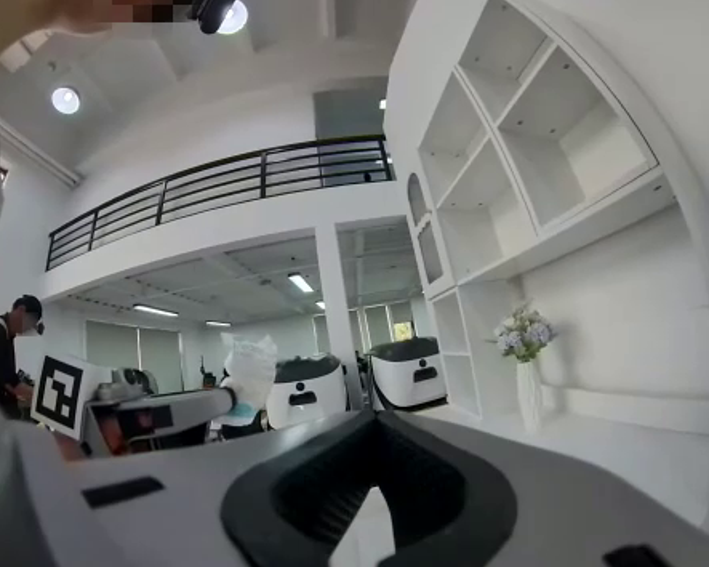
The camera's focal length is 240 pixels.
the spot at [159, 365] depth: 16.8 ft.
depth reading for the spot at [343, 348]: 7.1 ft.
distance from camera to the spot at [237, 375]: 0.7 ft.
